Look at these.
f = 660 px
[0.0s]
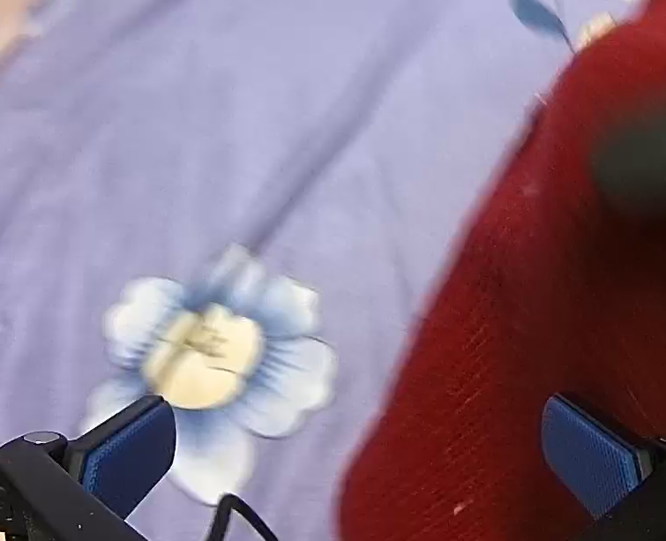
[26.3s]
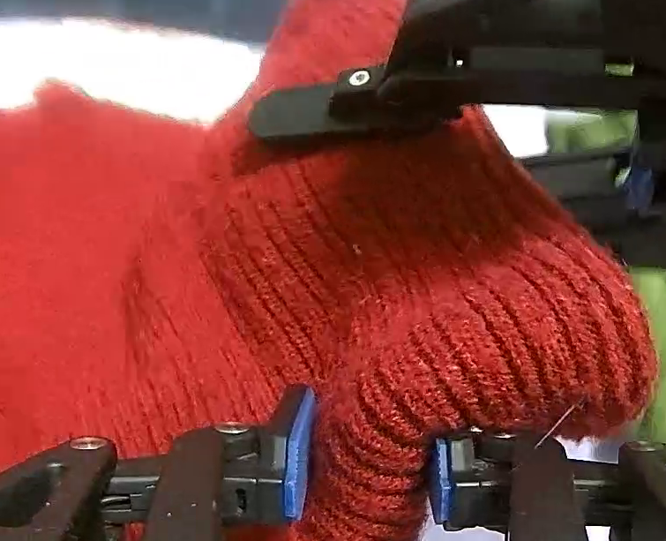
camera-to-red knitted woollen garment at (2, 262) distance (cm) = 23.7
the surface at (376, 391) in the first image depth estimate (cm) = 31.7
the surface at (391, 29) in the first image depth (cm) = 43.6
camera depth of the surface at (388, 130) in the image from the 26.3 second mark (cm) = 17.6
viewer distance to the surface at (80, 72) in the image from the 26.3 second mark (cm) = 32.6
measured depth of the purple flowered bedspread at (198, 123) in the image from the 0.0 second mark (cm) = 42.4
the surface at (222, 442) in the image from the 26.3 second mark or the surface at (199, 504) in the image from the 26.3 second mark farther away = surface at (222, 442) in the image from the 26.3 second mark
